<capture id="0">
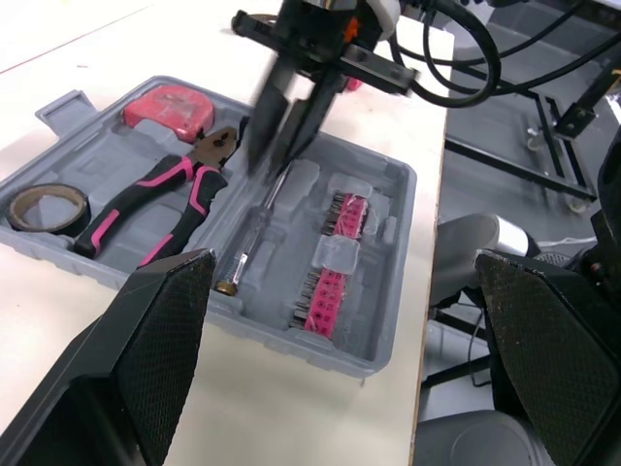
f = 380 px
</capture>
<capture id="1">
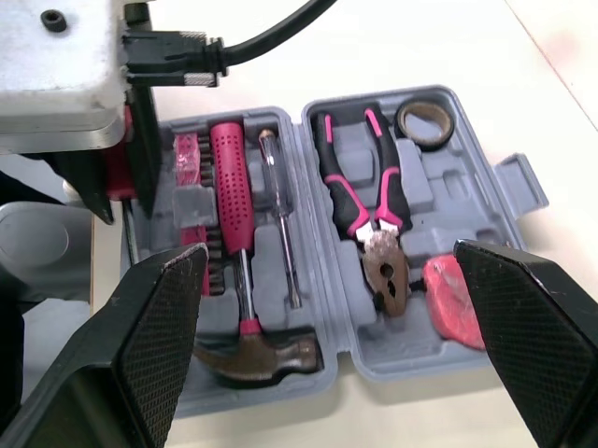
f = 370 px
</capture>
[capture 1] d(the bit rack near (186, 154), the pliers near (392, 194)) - 145 mm.
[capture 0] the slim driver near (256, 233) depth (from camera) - 252 mm.
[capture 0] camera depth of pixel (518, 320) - 84 mm.
